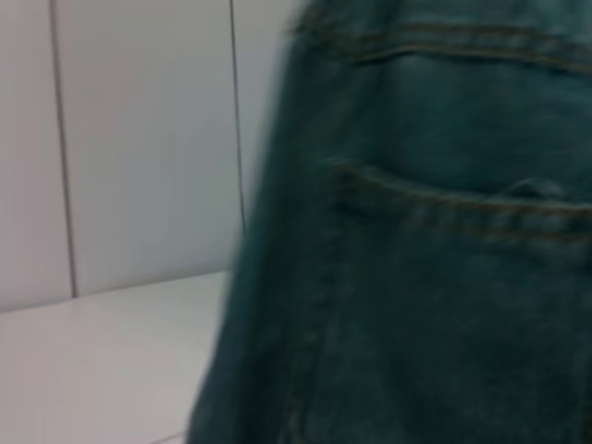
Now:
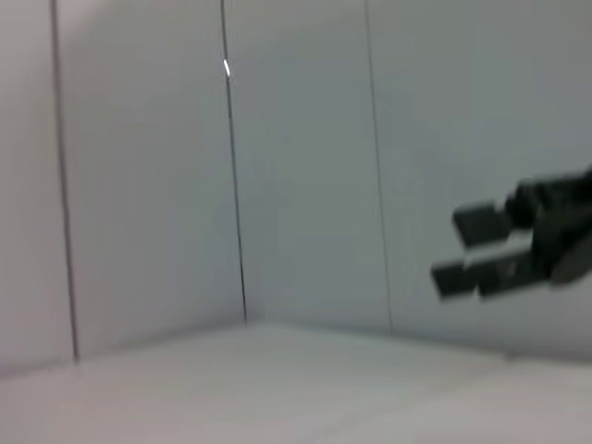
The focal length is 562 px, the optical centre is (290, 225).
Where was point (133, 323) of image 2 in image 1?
[130, 266]
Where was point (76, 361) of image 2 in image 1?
[74, 299]
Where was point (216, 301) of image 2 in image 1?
[214, 248]
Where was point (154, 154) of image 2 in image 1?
[152, 94]
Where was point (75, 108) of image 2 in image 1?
[71, 40]
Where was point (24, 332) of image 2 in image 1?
[18, 272]
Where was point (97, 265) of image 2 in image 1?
[93, 206]
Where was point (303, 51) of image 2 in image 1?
out of view
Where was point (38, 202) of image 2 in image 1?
[32, 138]
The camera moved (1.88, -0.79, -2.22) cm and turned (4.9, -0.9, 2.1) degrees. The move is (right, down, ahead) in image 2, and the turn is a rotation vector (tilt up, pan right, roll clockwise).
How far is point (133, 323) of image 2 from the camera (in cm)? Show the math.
In image 1: (130, 266)
Lens distortion: small
With the camera's turn undone = (130, 266) rotated by (-4.9, 0.9, -2.1) degrees = (140, 320)
Shift in x = 140 - 133 = 7 px, too small to triangulate
Depth by eye ≈ 104.3 cm
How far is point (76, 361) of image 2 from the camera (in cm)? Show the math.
In image 1: (74, 299)
Lens distortion: small
With the camera's turn undone = (74, 299) rotated by (-4.9, 0.9, -2.1) degrees = (85, 356)
Shift in x = 85 - 76 = 9 px, too small to triangulate
Depth by eye ≈ 92.4 cm
